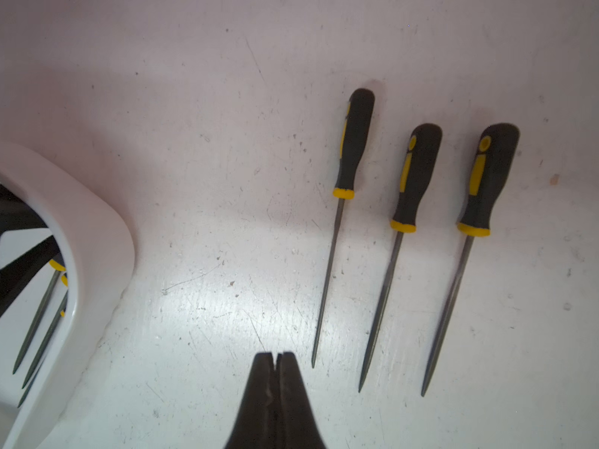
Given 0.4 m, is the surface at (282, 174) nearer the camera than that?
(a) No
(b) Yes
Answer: b
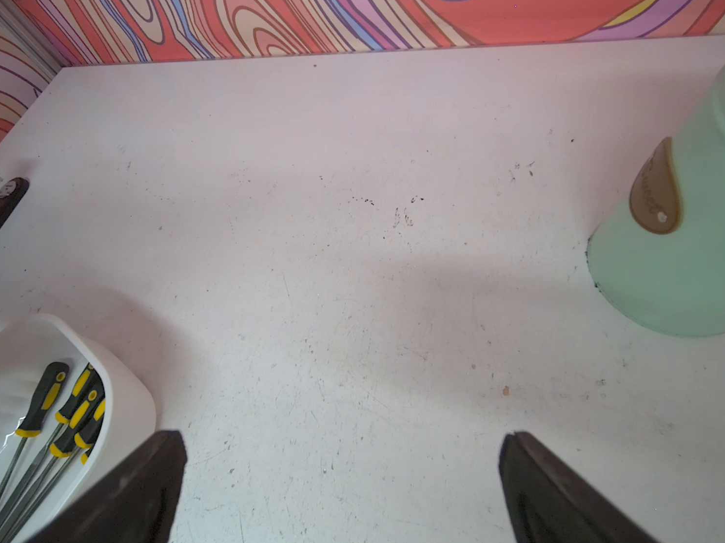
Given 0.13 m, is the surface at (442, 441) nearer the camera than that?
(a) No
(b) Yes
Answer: a
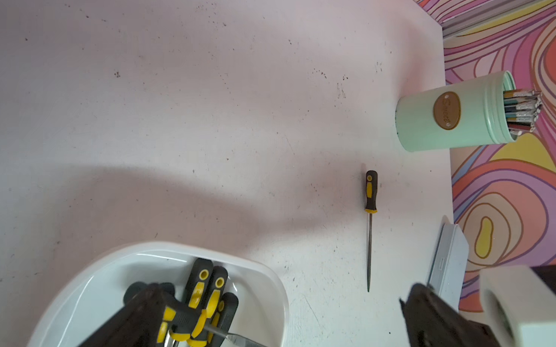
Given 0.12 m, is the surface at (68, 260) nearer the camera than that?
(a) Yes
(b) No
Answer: b
